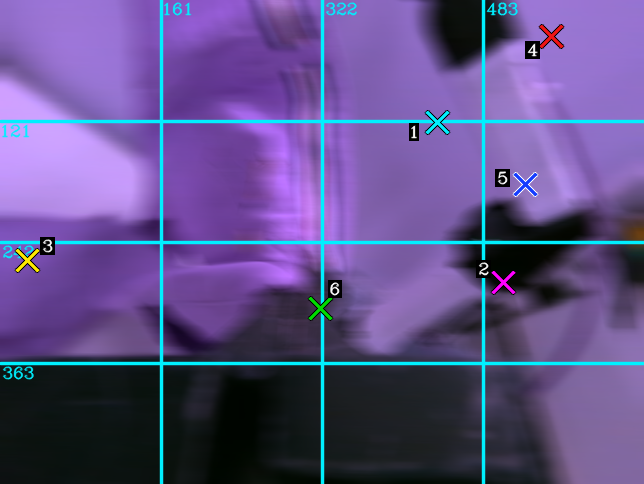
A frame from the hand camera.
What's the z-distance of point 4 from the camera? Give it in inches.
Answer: 22.8 inches
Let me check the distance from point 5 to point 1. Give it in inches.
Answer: 13.0 inches
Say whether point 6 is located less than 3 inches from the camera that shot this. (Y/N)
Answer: N
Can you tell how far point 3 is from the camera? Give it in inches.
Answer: 19.6 inches
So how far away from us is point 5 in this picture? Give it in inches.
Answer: 14.8 inches
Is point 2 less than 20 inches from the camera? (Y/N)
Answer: Y
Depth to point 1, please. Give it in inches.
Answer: 26.4 inches
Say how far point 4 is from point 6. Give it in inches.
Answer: 26.4 inches
